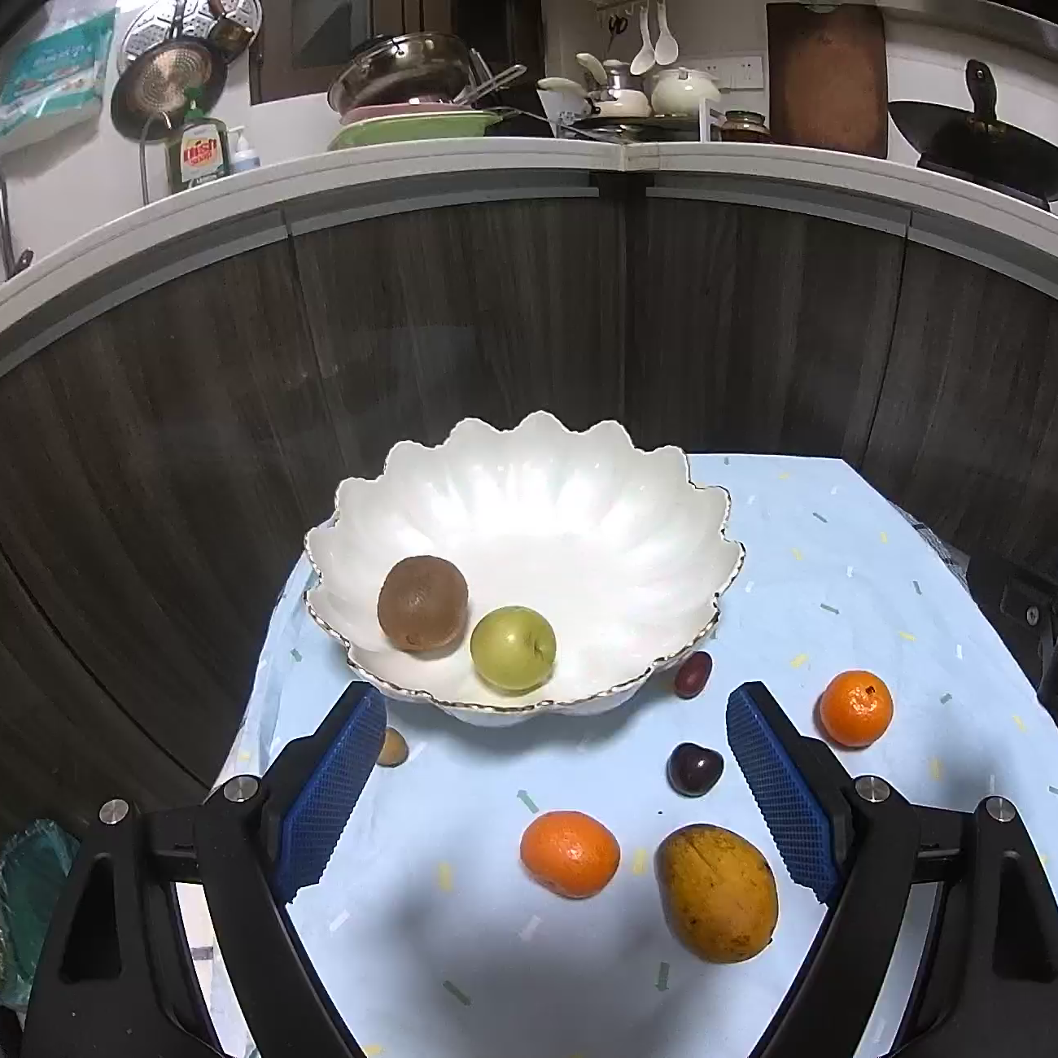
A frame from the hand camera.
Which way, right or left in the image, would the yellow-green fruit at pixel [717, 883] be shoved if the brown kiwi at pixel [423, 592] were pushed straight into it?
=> right
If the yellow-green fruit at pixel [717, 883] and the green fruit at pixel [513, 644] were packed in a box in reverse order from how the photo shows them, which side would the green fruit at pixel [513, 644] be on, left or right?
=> right
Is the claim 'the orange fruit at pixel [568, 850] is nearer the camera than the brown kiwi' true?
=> yes
